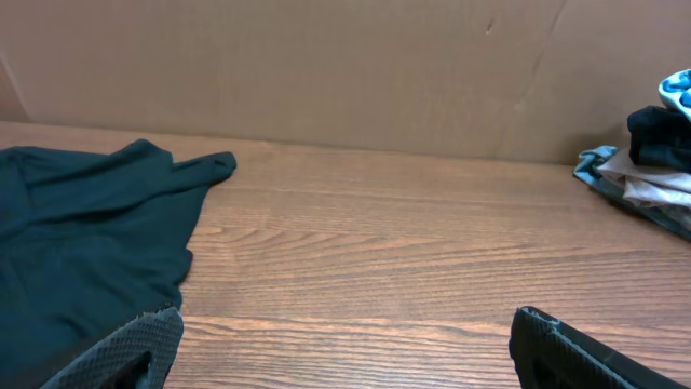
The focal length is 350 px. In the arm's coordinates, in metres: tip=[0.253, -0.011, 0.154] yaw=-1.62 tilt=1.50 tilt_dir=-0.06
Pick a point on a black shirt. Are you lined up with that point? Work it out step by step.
Black shirt: pixel (76, 249)
Spot straight below the gripper: below the picture
Error right in the picture ≈ -0.222 m
Error up in the picture ≈ 0.174 m
Picture right, in the arm's axes = (cos(yaw), sin(yaw)) = (cos(-1.62), sin(-1.62)) = (-0.049, -0.999)
Picture up, in the arm's axes = (-sin(yaw), cos(yaw)) = (0.999, -0.049)
Move = error right × picture right + error up × picture up = -0.222 × (-0.049, -0.999) + 0.174 × (0.999, -0.049) = (0.185, 0.213) m
Target = tip + move = (0.253, -0.011) + (0.185, 0.213) = (0.438, 0.202) m
Distance to move = √(0.185² + 0.213²) = 0.282 m
Lined up (within 0.02 m)? 0.282 ≥ 0.02, so no
